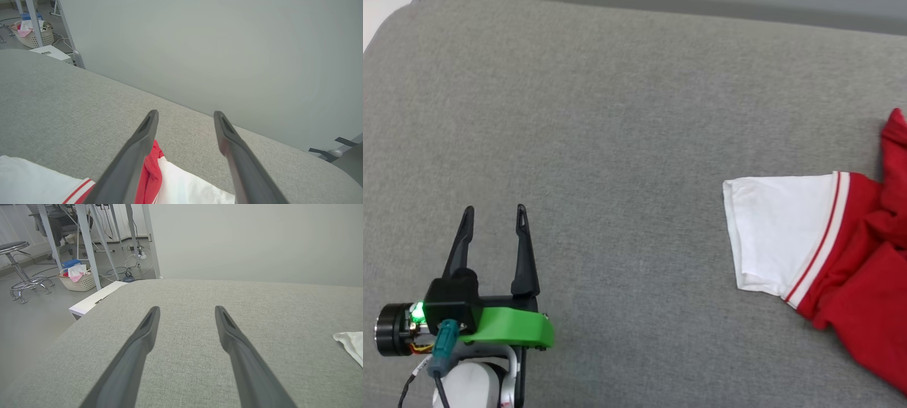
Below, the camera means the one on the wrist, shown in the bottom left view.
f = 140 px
**Checking: how far is the white woven basket at pixel (79,281) from my camera right now?**
1.113 metres

**For the log: distance between the surface at (191,370) and the white woven basket at pixel (79,281)?**
1.282 metres

**Depth to the surface at (66,393), please.**
0.181 metres

**Which of the surface at (229,346) or the surface at (109,353) is the shorter distance from the camera?**
the surface at (229,346)

**What's nearer the camera in this picture, the surface at (70,256) or the surface at (207,253)?**
the surface at (207,253)

